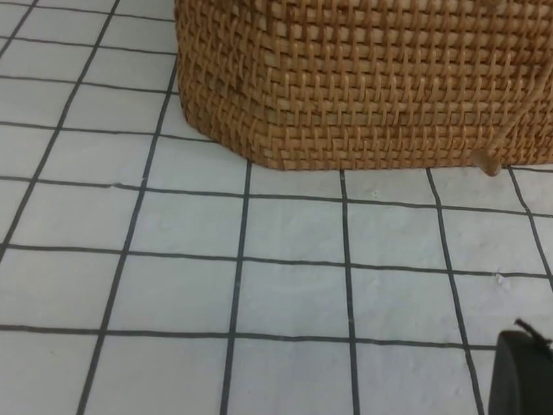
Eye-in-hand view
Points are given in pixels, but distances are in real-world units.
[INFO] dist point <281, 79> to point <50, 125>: 131mm
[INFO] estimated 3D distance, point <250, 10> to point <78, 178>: 117mm
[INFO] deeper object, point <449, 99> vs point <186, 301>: point <449, 99>
